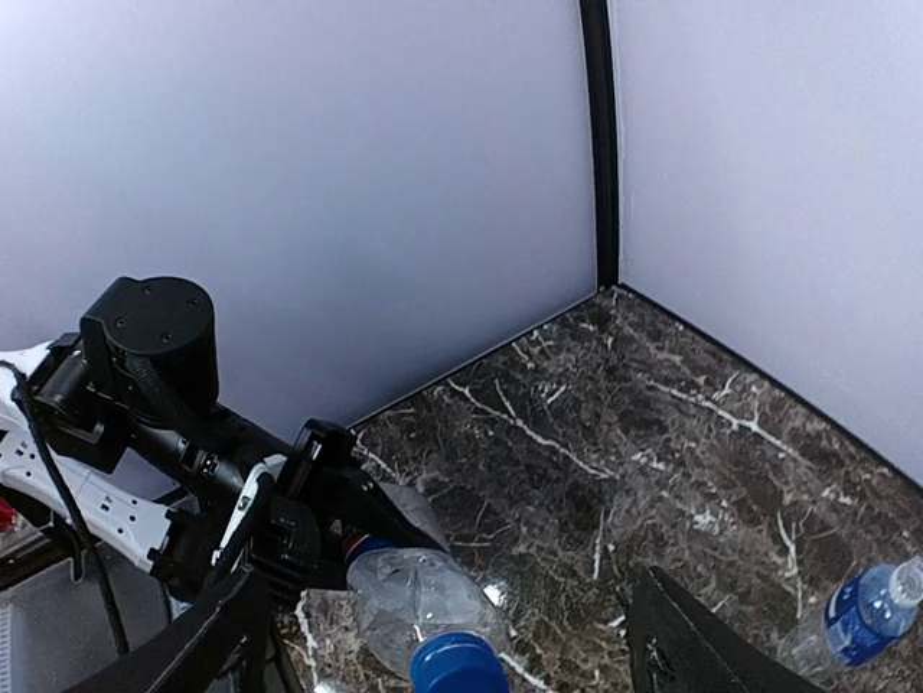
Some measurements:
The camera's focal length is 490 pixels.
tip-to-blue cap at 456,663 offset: right by 0 centimetres, down by 7 centimetres and forward by 2 centimetres
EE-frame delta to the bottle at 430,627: left by 1 centimetre, down by 8 centimetres and forward by 4 centimetres
